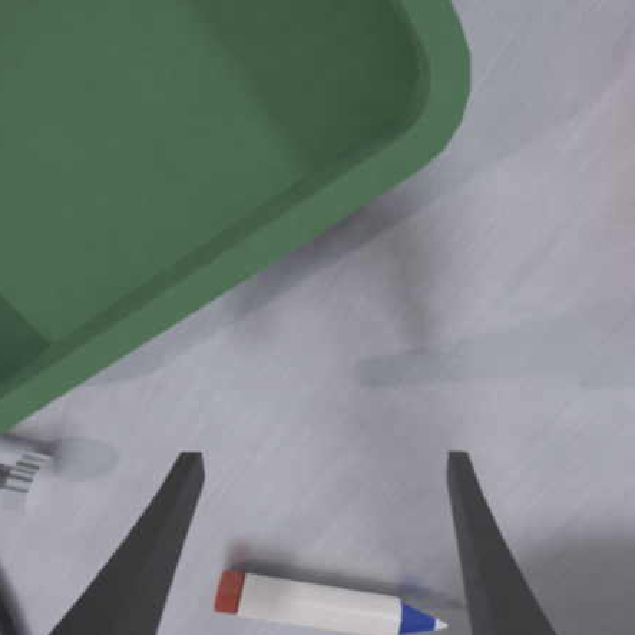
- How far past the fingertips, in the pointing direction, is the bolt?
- 1.9 centimetres
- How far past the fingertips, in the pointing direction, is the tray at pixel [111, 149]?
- 2.9 centimetres
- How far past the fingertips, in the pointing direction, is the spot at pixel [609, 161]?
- 3.2 centimetres
